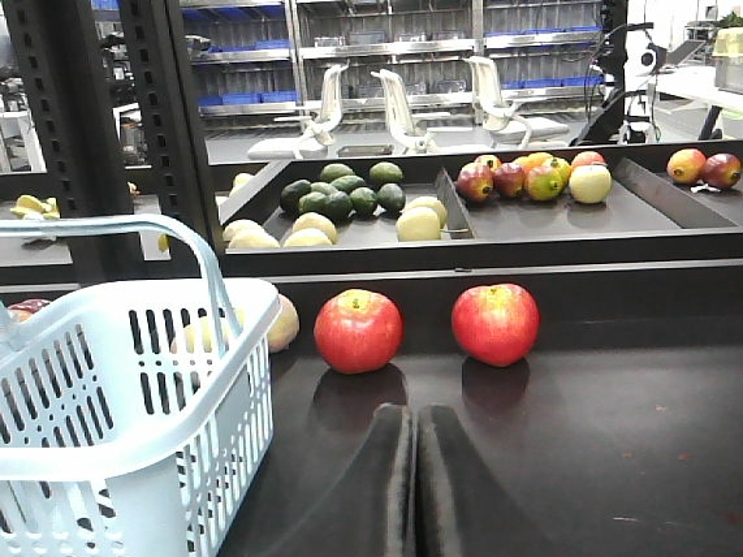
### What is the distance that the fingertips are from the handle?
~34.9 cm

